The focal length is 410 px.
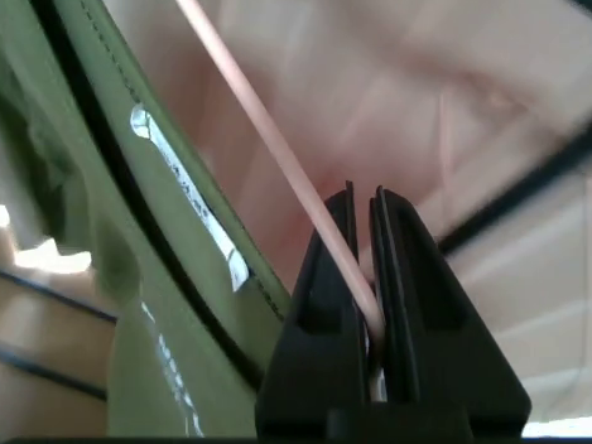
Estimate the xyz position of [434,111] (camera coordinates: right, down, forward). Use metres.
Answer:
(0.163, -0.129, 0.466)

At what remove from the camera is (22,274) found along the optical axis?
98.8 centimetres

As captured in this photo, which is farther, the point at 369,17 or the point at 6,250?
the point at 6,250

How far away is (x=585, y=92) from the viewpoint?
415 mm

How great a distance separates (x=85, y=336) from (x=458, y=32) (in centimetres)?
97.1

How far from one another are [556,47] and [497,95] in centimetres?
7.3

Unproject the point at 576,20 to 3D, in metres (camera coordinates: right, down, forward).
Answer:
(0.258, -0.186, 0.351)

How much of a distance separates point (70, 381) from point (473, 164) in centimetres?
92.3

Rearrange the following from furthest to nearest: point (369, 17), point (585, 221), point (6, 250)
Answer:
point (6, 250)
point (585, 221)
point (369, 17)

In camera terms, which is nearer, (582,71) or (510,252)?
(582,71)

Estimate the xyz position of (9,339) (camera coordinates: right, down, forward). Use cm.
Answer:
(-60.8, 25.3, 93.0)

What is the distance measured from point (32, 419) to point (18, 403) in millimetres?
44

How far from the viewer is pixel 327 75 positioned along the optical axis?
0.456 m

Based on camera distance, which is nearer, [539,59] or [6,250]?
[539,59]

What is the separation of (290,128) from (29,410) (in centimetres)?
81.7

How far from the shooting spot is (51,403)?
2.952 ft

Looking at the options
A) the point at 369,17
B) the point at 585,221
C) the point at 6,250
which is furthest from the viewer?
the point at 6,250

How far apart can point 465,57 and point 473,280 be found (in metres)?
0.535

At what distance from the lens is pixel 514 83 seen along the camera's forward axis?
42.0 cm

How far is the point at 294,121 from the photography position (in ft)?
1.723

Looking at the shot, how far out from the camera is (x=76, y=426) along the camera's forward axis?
2.932 ft

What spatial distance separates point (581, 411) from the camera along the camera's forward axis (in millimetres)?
962

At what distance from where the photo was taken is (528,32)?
1.203 feet
